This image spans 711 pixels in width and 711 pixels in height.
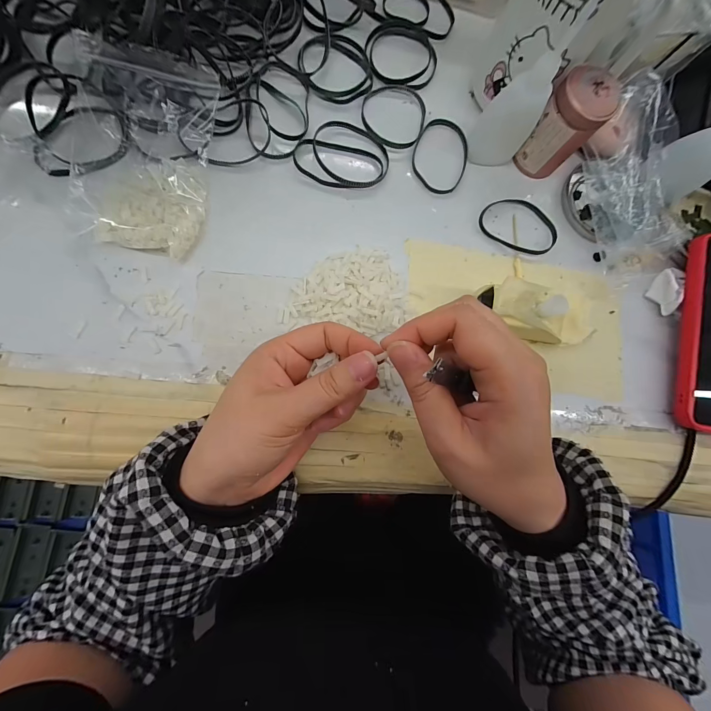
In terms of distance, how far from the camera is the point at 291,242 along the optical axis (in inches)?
9.98

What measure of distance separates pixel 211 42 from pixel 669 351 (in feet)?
1.509

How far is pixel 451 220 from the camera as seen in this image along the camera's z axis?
0.904ft

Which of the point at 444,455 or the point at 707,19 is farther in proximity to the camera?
the point at 707,19

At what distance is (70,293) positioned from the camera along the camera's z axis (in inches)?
8.91

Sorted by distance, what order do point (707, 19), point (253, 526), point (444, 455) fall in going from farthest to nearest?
point (707, 19)
point (253, 526)
point (444, 455)

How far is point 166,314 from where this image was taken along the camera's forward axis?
0.767ft

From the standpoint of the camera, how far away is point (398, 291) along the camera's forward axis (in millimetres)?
258

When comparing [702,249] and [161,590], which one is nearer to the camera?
[161,590]

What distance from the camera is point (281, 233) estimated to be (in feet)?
0.833

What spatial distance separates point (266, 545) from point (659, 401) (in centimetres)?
34.4

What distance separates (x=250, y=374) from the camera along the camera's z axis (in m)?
0.179

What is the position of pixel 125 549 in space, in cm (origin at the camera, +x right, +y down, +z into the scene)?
(-12.8, 10.8, 17.8)

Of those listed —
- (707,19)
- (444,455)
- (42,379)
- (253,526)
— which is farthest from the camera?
(707,19)

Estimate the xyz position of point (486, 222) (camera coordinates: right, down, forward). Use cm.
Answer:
(11.5, -11.6, 27.9)

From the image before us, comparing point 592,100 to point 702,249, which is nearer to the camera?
point 592,100

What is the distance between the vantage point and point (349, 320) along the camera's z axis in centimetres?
24.1

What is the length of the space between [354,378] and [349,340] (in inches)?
1.13

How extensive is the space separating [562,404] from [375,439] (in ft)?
0.532

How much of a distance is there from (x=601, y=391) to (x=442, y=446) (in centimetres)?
20.5

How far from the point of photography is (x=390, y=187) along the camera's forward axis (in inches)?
10.60

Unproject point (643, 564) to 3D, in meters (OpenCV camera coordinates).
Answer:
(0.354, 0.257, 0.393)

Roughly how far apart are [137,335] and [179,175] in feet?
0.404
